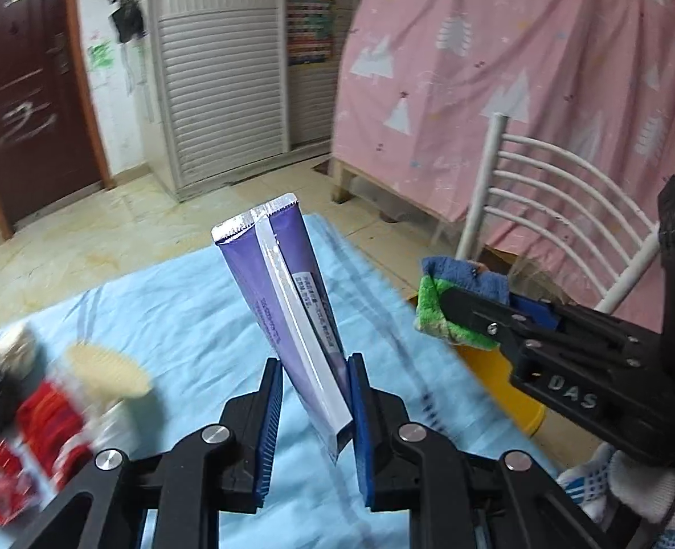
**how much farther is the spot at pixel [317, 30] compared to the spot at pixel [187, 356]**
5.0 ft

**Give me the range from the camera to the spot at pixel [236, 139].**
6.1 ft

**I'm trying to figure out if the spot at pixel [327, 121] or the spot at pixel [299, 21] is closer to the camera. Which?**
The spot at pixel [299, 21]

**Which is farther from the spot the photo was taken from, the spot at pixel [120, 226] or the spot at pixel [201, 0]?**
The spot at pixel [120, 226]

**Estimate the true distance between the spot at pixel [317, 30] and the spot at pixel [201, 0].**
2.6 ft

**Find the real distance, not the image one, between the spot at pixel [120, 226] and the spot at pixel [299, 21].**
5.2 ft

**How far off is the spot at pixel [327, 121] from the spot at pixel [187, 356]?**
7.6 ft

